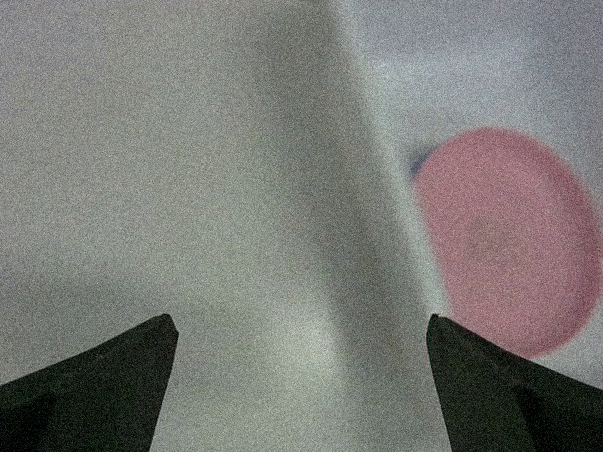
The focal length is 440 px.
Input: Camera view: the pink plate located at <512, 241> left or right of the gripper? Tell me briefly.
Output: That's right.
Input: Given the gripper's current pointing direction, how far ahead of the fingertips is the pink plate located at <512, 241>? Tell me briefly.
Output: 211 millimeters in the pointing direction.
